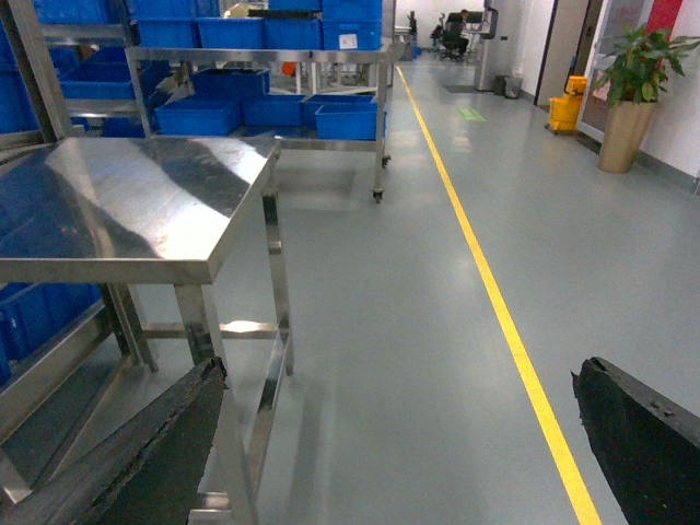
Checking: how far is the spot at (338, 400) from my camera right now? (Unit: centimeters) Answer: Maybe 139.1 centimeters.
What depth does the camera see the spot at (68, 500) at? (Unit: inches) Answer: Roughly 2.4 inches.
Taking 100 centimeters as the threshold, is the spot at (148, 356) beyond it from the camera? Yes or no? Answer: Yes
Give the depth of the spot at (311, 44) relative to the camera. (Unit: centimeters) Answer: About 250.9 centimeters from the camera.
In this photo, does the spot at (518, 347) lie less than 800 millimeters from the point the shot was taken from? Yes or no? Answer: No
